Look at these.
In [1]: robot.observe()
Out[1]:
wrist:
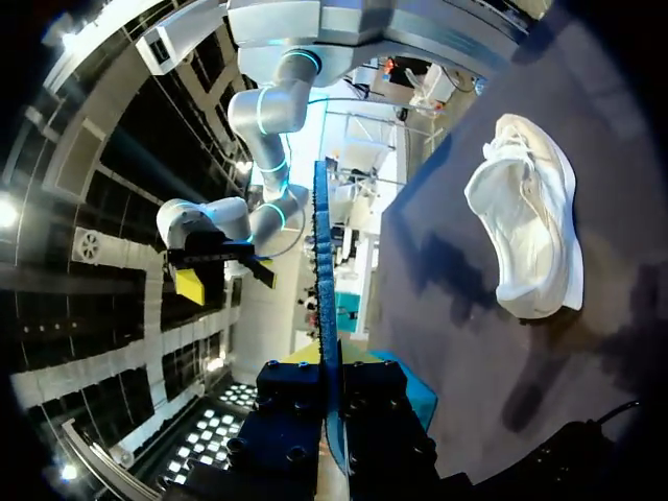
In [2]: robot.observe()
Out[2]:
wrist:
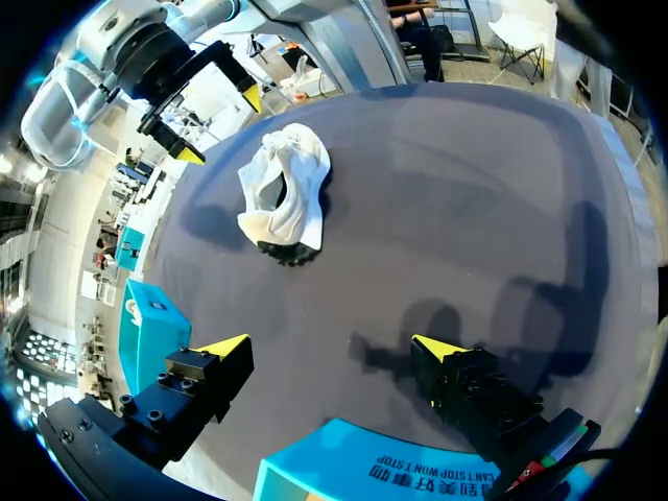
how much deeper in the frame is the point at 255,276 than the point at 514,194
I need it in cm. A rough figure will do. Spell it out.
Seventeen centimetres.
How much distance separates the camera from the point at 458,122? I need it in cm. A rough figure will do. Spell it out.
Twenty-nine centimetres.
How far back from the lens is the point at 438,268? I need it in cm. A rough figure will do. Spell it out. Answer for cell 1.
Fifty centimetres.
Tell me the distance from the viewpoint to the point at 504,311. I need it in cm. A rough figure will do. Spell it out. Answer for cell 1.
Twenty-six centimetres.
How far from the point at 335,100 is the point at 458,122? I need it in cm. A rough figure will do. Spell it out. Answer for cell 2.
Thirty-one centimetres.
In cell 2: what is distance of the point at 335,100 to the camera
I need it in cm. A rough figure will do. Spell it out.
Forty-six centimetres.
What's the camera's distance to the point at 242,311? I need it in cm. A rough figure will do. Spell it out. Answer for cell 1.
Seven hundred sixty-eight centimetres.
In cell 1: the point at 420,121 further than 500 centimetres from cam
No.
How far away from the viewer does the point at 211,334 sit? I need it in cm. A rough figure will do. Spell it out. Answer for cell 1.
Six hundred seventy-four centimetres.
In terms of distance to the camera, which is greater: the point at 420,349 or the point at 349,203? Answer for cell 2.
The point at 349,203.
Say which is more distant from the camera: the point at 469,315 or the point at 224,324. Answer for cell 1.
The point at 224,324.
